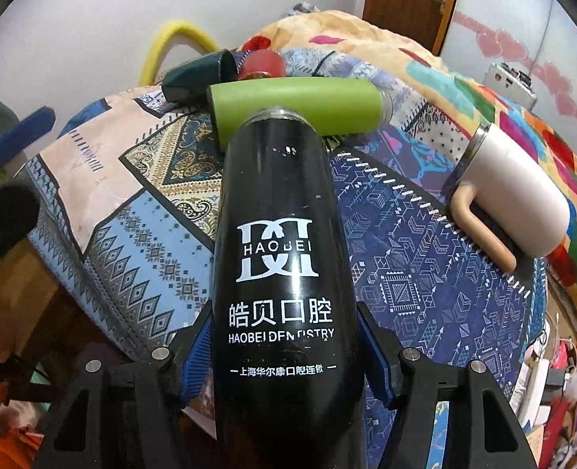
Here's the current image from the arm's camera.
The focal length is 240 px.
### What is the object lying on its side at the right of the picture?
A white mug

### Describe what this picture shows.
A gripper is around a glossy black bottle-shaped object with white lettering, above a patterned cloth where several cups and other items lie.

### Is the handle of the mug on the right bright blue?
No, the mug's handle is tan.

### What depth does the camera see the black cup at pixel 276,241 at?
0.085 meters

